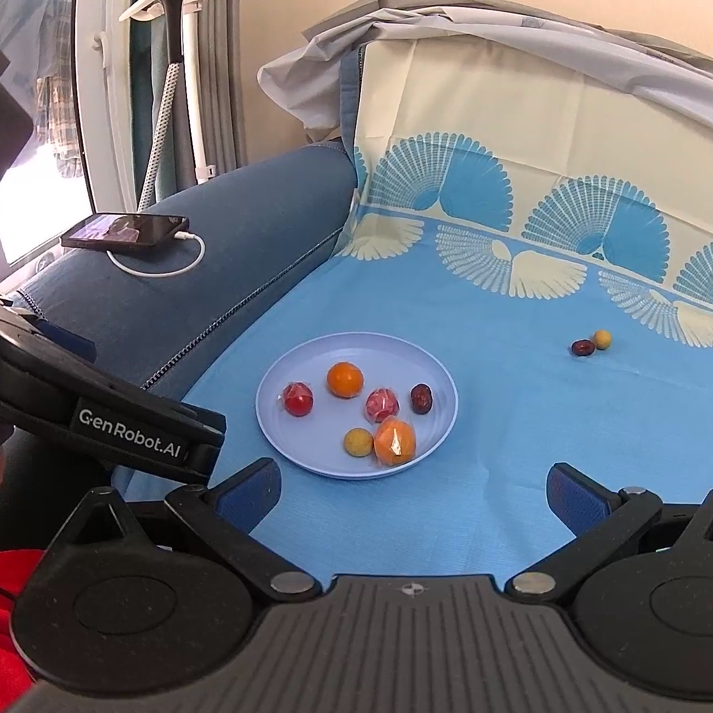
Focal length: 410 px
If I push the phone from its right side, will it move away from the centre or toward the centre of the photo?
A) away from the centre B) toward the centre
A
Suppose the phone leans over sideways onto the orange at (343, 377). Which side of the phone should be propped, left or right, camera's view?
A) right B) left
A
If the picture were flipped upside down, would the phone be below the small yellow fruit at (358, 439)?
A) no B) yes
B
